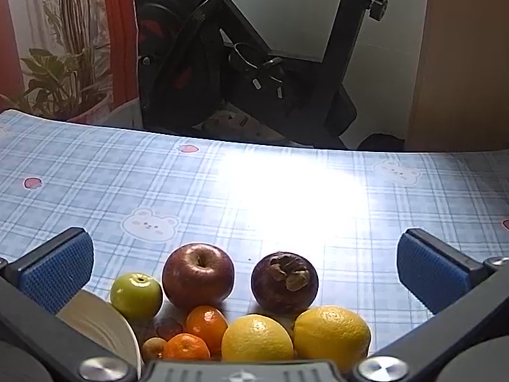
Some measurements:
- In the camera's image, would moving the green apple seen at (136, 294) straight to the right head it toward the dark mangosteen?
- yes
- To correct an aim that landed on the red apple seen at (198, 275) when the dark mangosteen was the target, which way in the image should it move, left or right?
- right
